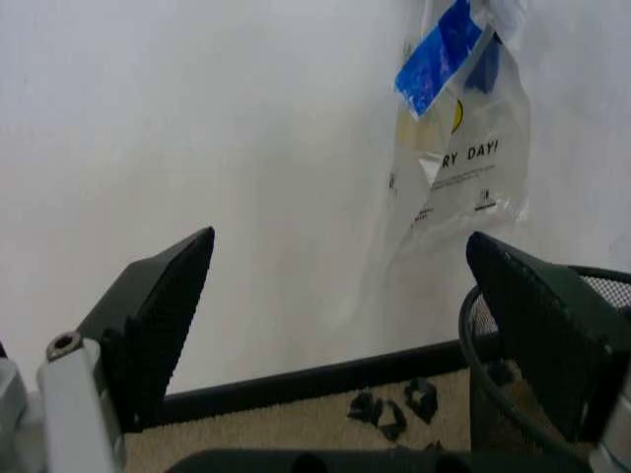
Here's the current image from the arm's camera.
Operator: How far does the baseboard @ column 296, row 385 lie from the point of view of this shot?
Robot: Looks like 61.2 cm.
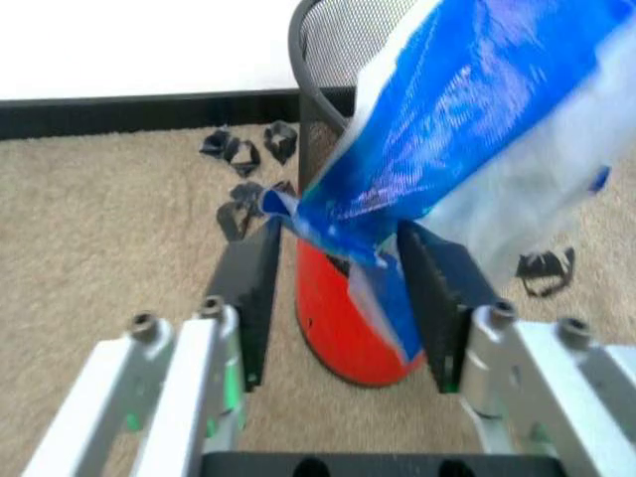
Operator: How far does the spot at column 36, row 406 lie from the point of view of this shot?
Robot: Looks like 33.1 cm.
